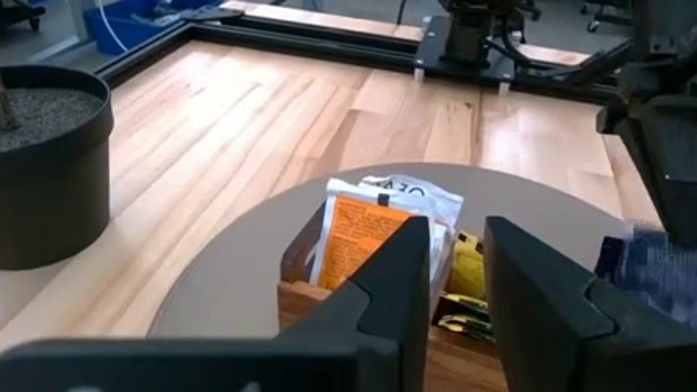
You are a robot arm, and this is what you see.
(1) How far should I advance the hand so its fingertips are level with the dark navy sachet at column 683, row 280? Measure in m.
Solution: 0.127 m
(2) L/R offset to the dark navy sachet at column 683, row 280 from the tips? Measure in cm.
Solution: 13.0 cm right
